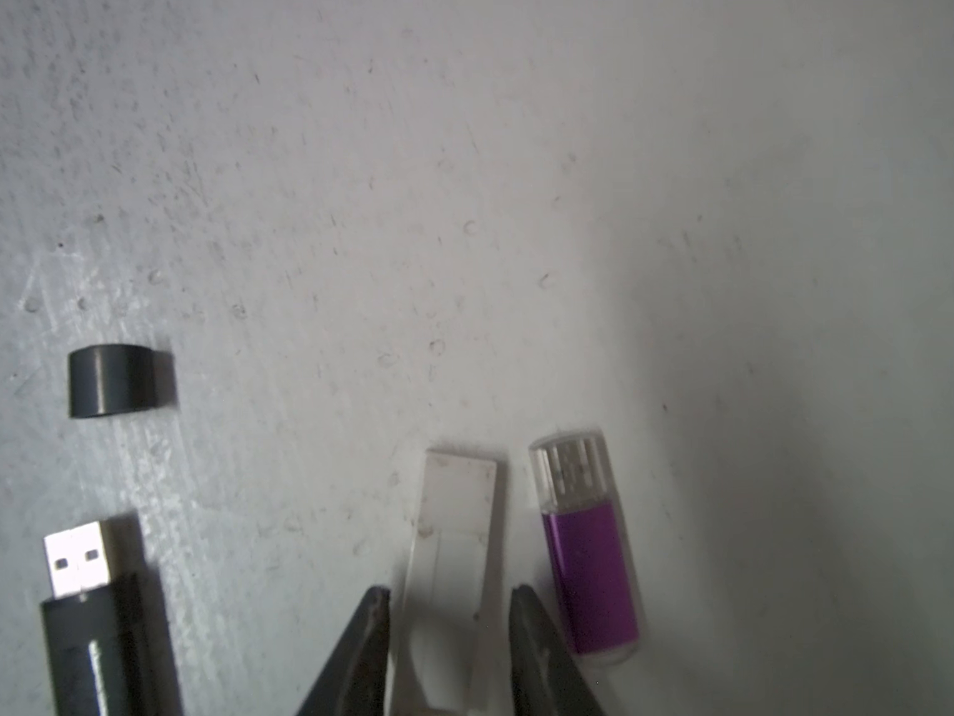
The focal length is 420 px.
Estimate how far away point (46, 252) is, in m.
0.103
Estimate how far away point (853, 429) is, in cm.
11.9
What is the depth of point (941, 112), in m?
0.133
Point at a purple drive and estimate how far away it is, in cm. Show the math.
Pixel: (571, 470)
Edge pixels: (549, 556), (621, 542)
Size in the image = sqrt((621 - 549)^2 + (556 - 542)^2) = 73 px
Actual size ≈ 1.7 cm
Distance = focal length * actual size / size in the image = 420 * 1.7 / 73 = 9.8 cm
